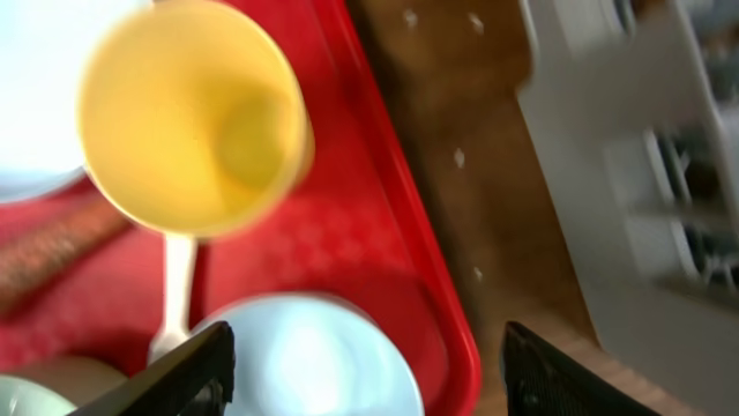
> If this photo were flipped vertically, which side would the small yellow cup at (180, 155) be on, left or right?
left
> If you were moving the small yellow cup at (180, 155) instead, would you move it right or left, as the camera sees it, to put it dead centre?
right
